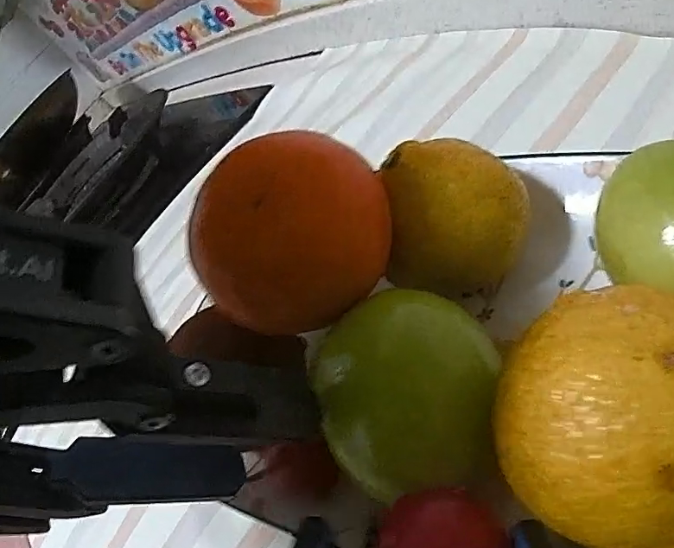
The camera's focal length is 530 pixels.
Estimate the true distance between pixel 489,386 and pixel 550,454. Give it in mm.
34 mm

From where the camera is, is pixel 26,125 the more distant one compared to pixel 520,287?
yes

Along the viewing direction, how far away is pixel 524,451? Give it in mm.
About 96 mm from the camera.

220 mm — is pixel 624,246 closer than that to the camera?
yes

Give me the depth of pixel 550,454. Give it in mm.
That's 90 mm.

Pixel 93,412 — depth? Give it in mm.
Pixel 93,412 sits about 99 mm away.

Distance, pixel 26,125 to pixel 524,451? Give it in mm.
They're about 854 mm apart.

